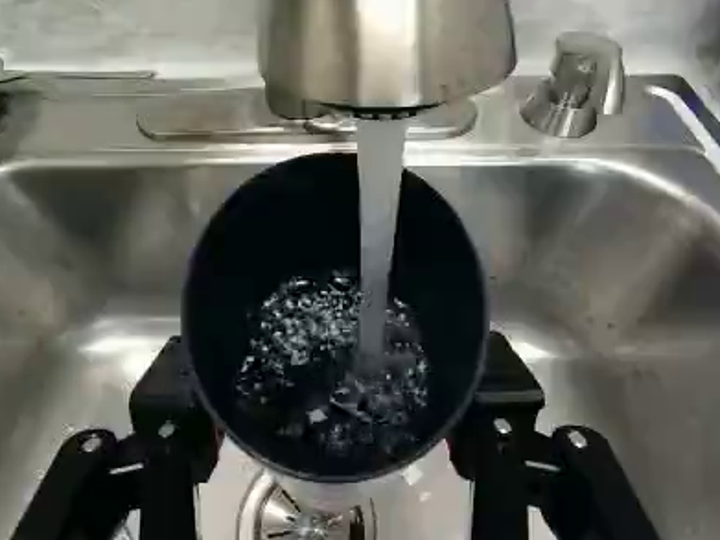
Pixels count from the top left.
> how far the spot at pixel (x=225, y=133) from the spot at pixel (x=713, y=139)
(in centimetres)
~35.7 centimeters
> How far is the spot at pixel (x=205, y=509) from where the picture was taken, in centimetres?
~37.9 centimeters
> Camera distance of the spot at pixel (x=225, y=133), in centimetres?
~31.3 centimeters
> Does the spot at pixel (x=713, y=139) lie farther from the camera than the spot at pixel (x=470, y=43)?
yes
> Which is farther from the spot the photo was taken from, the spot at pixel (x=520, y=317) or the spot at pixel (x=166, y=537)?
the spot at pixel (x=520, y=317)
